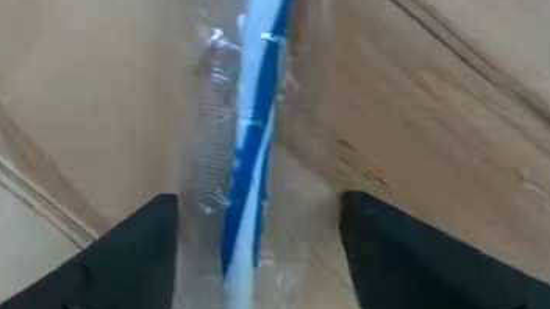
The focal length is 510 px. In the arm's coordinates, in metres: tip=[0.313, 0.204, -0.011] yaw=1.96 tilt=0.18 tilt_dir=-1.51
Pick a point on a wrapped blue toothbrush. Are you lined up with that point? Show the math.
Wrapped blue toothbrush: at (257, 77)
Going straight down, the gripper lands at: (270, 210)
Offset right in the picture ≈ -0.003 m
Offset up in the picture ≈ 0.028 m
Picture right, in the arm's axes = (cos(yaw), sin(yaw)) = (cos(1.96), sin(1.96)) = (-0.379, 0.925)
Picture up, in the arm's axes = (-sin(yaw), cos(yaw)) = (-0.925, -0.379)
Move = offset right × picture right + offset up × picture up = -0.003 × (-0.379, 0.925) + 0.028 × (-0.925, -0.379) = (-0.025, -0.013) m
Target = tip + move = (0.313, 0.204) + (-0.025, -0.013) = (0.288, 0.191) m
Length of the move = √((-0.025)² + (-0.013)²) = 0.028 m
Lined up (within 0.02 m)? 0.028 ≥ 0.02, so no
